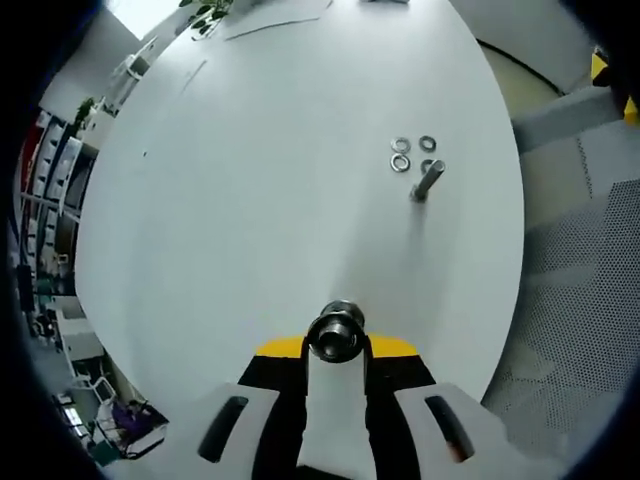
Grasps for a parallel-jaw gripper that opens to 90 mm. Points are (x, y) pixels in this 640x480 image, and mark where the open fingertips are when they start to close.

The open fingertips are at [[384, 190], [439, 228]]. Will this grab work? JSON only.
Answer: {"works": false, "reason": "misses"}

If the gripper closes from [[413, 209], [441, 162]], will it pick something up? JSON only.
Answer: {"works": true}

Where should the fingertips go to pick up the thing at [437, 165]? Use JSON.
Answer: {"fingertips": [[418, 162], [435, 205]]}

